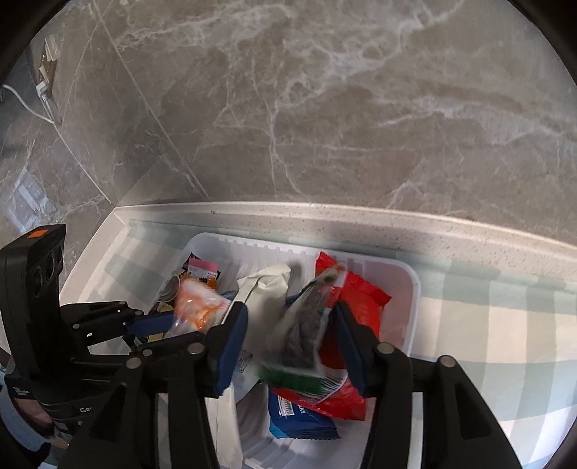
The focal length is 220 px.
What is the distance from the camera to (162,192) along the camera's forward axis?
0.30m

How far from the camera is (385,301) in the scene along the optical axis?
17.8 centimetres

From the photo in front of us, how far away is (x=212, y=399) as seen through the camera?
11.4cm

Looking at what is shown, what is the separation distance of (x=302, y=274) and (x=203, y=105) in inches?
7.27

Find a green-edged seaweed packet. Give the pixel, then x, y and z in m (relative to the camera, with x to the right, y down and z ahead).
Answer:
(306, 325), at (0.009, 0.043, 0.116)

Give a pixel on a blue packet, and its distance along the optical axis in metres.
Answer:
(299, 418), 0.116 metres

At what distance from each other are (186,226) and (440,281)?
343mm

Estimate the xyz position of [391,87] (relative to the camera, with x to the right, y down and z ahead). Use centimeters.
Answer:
(5.8, -9.2, 9.2)

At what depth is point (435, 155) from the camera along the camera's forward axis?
113 mm

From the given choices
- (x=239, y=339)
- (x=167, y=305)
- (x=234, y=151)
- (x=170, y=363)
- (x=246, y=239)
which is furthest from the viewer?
(x=246, y=239)

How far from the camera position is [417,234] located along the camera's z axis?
157 millimetres

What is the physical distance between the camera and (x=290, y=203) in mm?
213

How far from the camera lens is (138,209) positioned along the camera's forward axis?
15.09 inches

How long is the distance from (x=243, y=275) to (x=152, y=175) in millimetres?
208

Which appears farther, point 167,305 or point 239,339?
point 167,305

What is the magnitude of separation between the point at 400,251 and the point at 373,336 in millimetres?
117

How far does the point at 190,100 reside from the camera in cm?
14.5

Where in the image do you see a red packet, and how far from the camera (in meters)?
(360, 303), 0.140 meters

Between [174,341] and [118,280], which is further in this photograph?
[118,280]

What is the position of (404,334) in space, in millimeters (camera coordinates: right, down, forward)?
(82, 62, 134)
